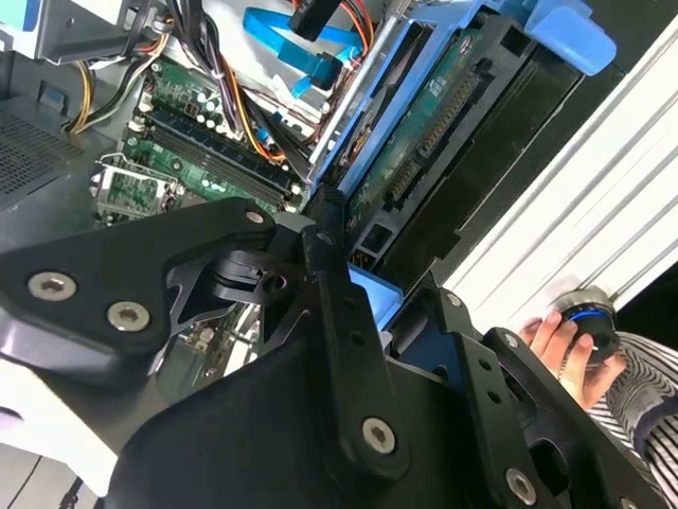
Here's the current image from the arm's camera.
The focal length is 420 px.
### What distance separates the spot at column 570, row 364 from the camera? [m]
0.427

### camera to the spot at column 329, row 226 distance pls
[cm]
13.4

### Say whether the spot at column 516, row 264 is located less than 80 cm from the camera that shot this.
Yes.

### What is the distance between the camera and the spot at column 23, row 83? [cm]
36.6

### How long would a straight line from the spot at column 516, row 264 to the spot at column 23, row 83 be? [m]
0.501

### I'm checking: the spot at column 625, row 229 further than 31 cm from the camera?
Yes.

